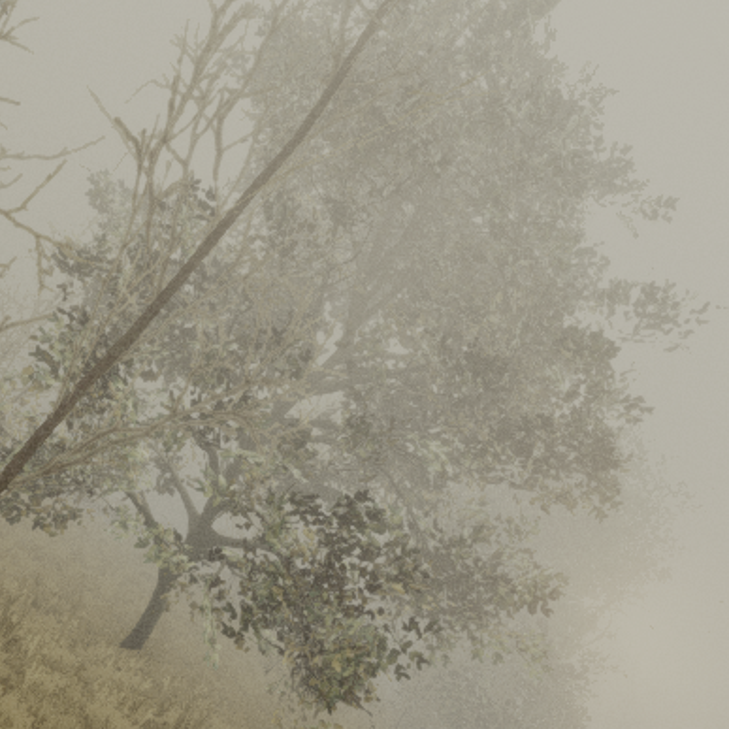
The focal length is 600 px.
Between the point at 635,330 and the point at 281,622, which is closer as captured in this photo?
the point at 281,622

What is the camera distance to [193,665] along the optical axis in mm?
14335

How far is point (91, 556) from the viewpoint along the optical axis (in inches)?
779

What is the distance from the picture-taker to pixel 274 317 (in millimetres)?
15617

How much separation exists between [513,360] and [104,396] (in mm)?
7848

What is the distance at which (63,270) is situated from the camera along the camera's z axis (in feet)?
33.1

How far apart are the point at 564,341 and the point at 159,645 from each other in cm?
1086

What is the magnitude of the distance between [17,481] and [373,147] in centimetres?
875

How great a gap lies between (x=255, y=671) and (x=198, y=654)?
3.00 m

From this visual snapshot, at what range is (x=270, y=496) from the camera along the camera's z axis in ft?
27.6

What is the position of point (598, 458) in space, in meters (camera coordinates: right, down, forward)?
(4.18, 1.79, 11.54)

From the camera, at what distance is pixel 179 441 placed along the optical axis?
10.2m

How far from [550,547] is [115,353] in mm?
26270

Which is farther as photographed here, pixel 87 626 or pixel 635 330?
pixel 635 330

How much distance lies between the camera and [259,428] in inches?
381

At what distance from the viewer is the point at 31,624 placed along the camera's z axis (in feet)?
29.5

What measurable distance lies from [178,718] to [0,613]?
3.42m

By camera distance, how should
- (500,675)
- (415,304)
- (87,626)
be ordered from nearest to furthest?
(87,626), (415,304), (500,675)

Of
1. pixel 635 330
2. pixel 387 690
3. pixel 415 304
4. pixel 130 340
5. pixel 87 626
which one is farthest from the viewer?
pixel 387 690

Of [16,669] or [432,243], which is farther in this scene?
[432,243]

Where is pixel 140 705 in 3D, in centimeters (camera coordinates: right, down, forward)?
(-349, 532, 857)

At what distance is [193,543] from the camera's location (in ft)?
41.8

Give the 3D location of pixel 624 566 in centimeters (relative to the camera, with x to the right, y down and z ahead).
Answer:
(1122, 899, 2744)
